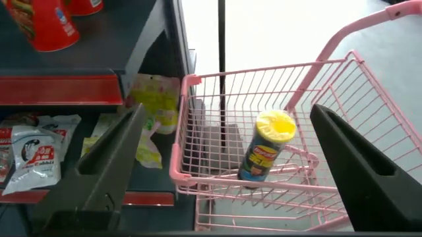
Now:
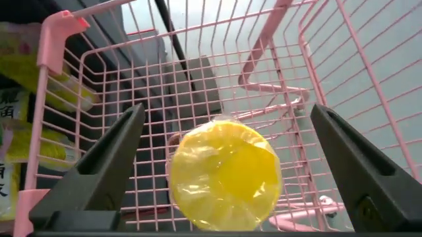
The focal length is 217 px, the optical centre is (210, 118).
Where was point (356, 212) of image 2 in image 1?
on the gripper
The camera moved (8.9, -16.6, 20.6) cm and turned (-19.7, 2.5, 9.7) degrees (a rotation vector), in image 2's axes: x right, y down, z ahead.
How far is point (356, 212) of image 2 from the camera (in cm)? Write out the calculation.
In image 1: it moves with the camera, so can't triangulate
Depth by eye ≈ 8.2 cm
